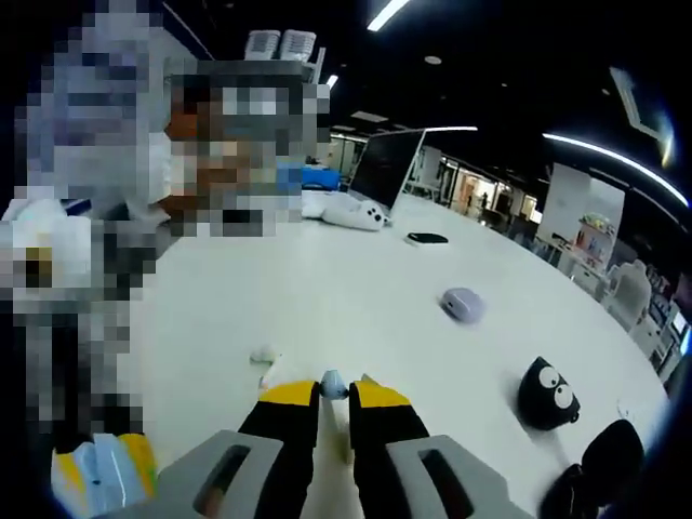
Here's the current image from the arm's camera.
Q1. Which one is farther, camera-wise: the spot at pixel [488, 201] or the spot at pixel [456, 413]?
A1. the spot at pixel [488, 201]

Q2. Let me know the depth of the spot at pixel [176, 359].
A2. 130 mm

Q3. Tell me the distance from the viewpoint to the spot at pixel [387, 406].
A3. 79 mm

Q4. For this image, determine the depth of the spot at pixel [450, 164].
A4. 4663 mm

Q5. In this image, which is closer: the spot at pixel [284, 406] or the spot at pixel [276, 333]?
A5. the spot at pixel [284, 406]

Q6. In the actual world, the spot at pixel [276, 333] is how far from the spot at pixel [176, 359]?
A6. 85 mm

